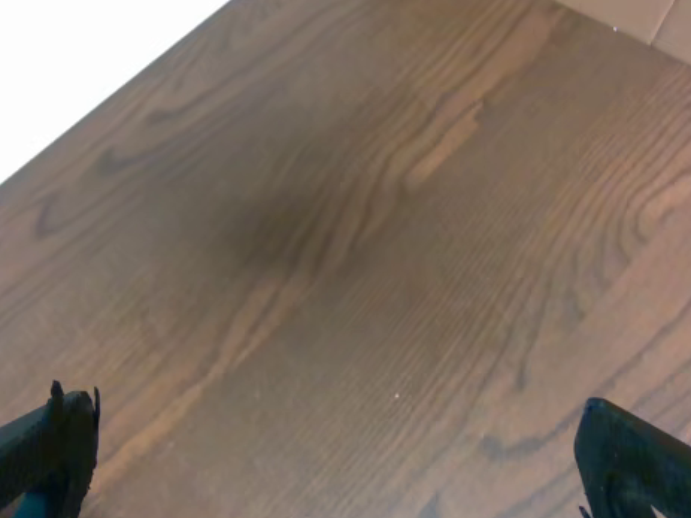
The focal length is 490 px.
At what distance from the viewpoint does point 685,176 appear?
0.426 metres

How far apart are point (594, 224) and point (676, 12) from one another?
22.0cm

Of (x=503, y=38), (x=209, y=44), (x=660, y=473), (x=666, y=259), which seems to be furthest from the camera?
(x=209, y=44)

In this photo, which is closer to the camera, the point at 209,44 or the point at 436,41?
the point at 436,41

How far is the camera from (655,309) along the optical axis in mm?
385

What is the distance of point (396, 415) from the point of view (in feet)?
1.243

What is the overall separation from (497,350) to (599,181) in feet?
0.598

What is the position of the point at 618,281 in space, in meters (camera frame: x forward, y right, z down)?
(0.398, 0.223, 0.018)

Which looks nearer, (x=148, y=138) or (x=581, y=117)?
(x=581, y=117)

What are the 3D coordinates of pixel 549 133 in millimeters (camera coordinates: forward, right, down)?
(459, 193, -119)

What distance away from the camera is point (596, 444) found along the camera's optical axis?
90mm

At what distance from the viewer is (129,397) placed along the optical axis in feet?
1.350

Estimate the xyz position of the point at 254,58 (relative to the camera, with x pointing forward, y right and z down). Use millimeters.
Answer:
(548, -104, -228)

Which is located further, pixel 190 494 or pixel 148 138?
pixel 148 138

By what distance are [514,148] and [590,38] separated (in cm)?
15.8

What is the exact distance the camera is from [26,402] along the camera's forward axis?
42.2 cm

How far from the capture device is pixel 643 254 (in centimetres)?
40.3

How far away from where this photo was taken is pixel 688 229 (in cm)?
40.7

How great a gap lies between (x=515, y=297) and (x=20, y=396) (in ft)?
1.452

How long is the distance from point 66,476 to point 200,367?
342 mm

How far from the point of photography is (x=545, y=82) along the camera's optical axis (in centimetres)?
48.2

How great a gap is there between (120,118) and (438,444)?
1.554 feet

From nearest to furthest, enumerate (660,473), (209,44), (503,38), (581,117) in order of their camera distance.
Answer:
(660,473)
(581,117)
(503,38)
(209,44)
